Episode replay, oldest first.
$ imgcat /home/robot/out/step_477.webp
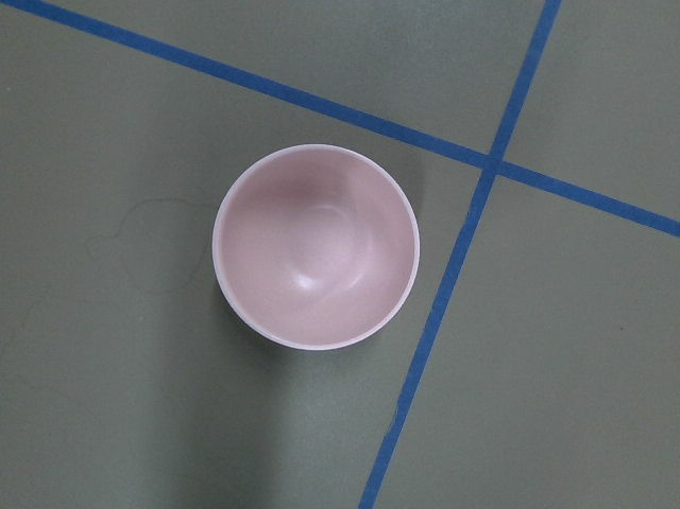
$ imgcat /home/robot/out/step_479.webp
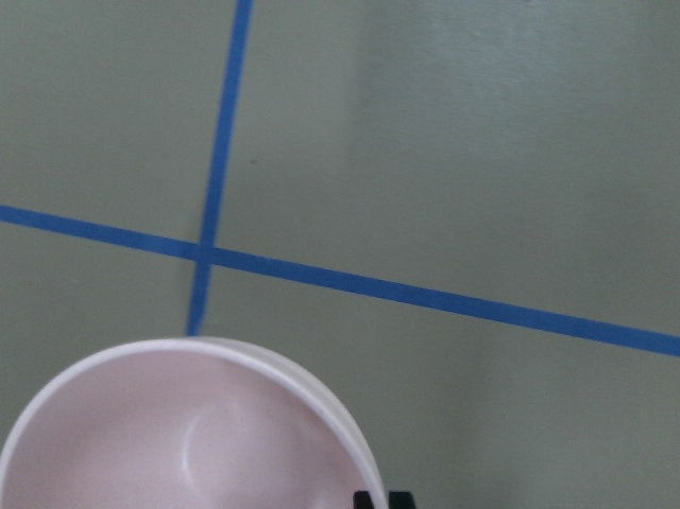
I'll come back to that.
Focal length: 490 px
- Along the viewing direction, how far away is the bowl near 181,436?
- Around 211 millimeters.
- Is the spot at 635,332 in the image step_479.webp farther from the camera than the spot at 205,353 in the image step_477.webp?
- No.
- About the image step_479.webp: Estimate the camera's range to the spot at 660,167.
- Around 250 millimeters.
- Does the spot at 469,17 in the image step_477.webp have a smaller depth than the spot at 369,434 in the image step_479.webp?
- No.
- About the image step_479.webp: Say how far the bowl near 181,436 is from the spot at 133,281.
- Around 116 millimeters.
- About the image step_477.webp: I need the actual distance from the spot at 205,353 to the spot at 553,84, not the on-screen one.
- Around 305 millimeters.
